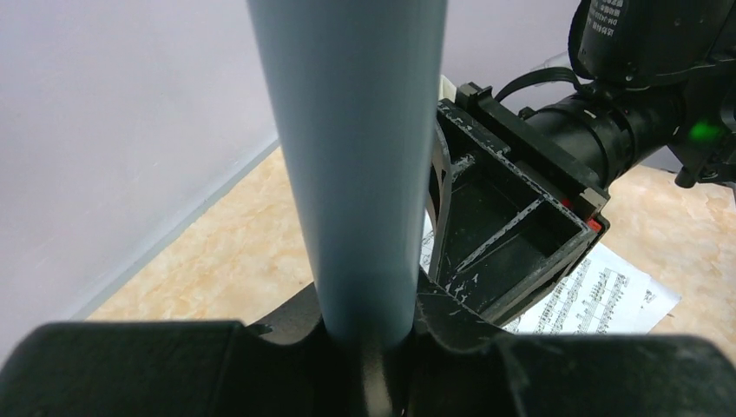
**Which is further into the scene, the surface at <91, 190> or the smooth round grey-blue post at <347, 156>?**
the surface at <91, 190>

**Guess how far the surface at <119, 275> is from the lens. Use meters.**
0.494 meters

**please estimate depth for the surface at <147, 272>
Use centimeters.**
49.3 centimeters

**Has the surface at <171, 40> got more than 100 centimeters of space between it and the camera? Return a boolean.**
false

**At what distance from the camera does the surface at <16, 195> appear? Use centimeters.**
38.2 centimeters

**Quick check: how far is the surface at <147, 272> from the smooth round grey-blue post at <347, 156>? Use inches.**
21.4 inches

